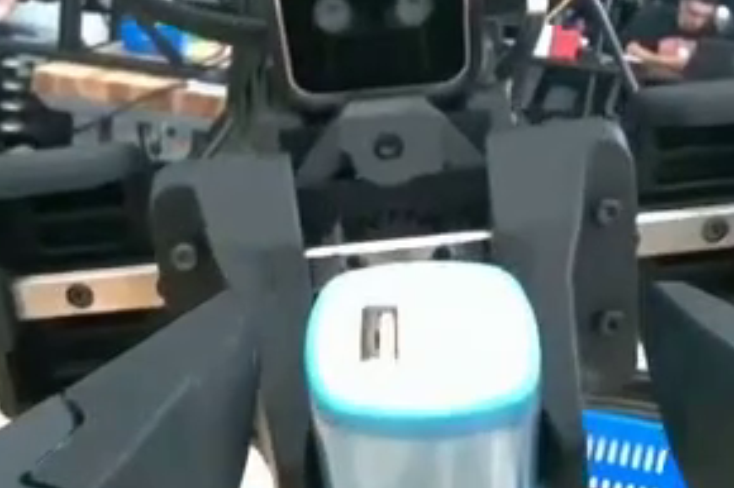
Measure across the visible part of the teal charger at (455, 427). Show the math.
Real size ≈ 2.8 cm
Edge pixels: (315, 427), (535, 427)
Apparent size = 535 - 315 = 220 px
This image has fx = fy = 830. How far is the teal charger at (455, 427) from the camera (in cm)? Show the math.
Depth = focal length * real size / apparent size = 830 * 2.8 / 220 = 10.6 cm
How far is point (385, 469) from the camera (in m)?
0.103
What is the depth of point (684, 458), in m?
0.096
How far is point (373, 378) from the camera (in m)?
0.105
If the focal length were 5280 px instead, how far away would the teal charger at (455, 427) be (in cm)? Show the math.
Depth = focal length * real size / apparent size = 5280 * 2.8 / 220 = 67.2 cm
